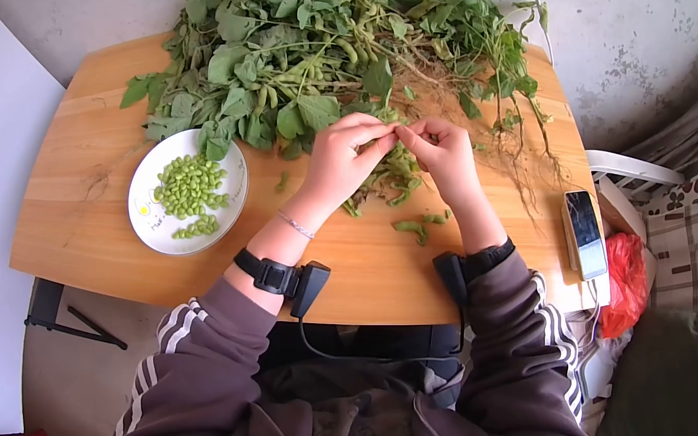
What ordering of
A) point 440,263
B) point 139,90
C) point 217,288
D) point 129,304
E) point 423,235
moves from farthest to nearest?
1. point 129,304
2. point 139,90
3. point 423,235
4. point 440,263
5. point 217,288

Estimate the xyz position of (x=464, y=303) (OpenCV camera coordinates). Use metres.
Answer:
(0.152, 0.111, 0.390)

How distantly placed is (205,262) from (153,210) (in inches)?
4.87

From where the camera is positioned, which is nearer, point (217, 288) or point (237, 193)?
point (217, 288)

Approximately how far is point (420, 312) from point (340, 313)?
10.8cm

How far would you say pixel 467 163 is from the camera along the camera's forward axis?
356 millimetres

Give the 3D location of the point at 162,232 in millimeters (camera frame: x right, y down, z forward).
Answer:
(-275, 22, 417)

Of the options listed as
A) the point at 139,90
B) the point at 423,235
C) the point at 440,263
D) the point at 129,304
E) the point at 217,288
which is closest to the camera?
the point at 217,288

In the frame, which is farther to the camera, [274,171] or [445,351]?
[445,351]

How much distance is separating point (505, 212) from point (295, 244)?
0.325m

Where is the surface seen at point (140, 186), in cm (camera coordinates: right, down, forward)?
(-32.5, -4.8, 42.2)

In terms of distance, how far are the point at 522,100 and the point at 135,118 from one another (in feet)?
2.420

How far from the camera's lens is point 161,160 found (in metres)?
0.443

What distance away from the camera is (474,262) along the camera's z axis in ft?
1.211

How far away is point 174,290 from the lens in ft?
1.322

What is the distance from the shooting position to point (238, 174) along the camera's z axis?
440 mm

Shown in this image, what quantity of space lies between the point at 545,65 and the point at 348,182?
595mm

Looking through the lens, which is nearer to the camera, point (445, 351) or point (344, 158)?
point (344, 158)

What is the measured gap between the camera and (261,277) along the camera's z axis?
344 millimetres

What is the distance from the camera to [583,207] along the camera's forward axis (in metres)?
0.437

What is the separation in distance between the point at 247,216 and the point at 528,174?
45.6 centimetres

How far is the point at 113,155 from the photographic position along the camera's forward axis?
0.450 meters

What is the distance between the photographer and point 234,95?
1.433 feet
